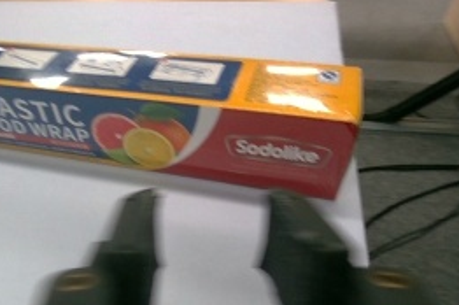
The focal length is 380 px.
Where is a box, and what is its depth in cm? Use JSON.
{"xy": [240, 121], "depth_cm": 19.1}
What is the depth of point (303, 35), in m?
0.339
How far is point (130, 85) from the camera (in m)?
0.210
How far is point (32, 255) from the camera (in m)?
0.199
